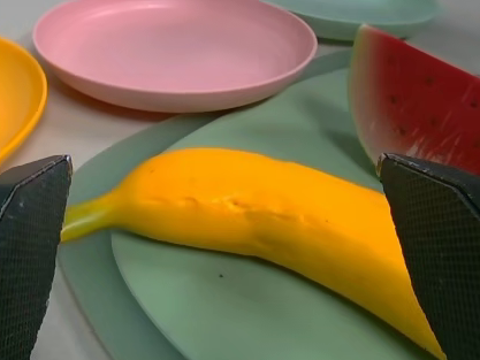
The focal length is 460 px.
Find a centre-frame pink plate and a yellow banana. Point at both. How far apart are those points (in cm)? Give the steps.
Centre-frame pink plate: at (153, 48), depth ≈ 33.5 cm
Yellow banana: at (304, 220), depth ≈ 16.0 cm
Difference in the image plane ≈ 11.3 cm
Depth difference = 33.5 - 16.0 = 17.5 cm
Total distance = √(difference in the image plane² + depth difference²) = √(11.3² + 17.5²) = 20.8 cm
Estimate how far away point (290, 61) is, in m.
0.31
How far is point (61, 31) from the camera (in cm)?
33.2
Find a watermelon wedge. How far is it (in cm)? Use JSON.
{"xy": [417, 106], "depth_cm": 21.9}
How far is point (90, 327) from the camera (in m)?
0.15
